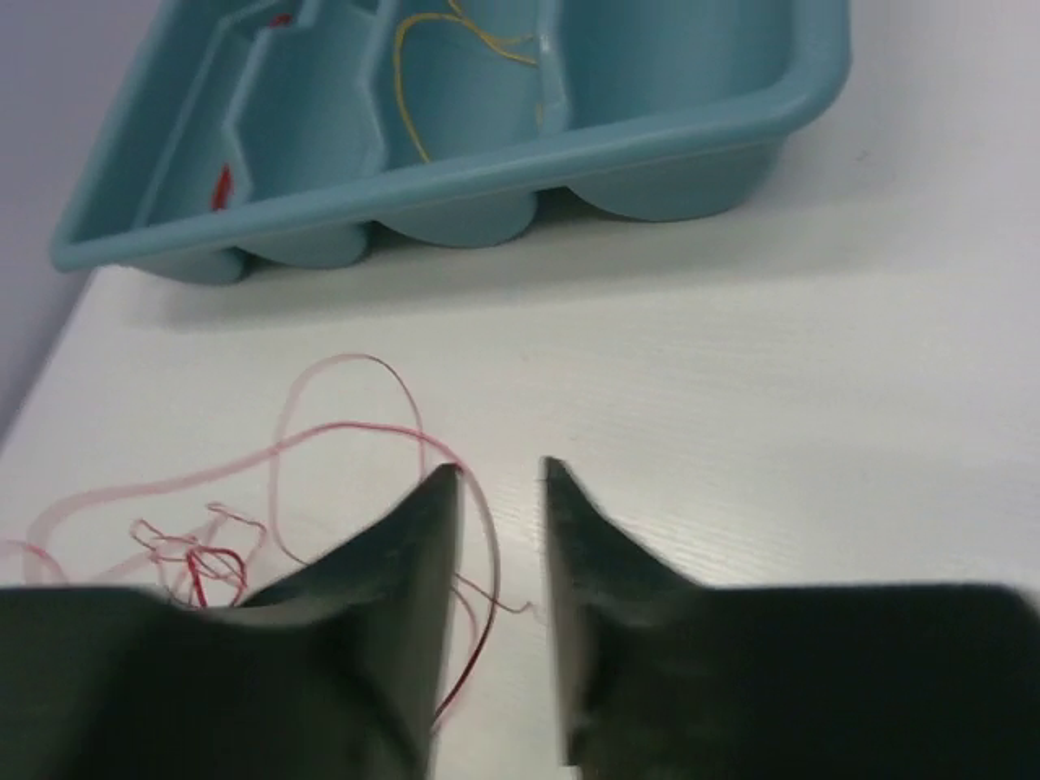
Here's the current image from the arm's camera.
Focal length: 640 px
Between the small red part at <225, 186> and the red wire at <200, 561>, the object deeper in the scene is the small red part.
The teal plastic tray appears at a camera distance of 436 mm.
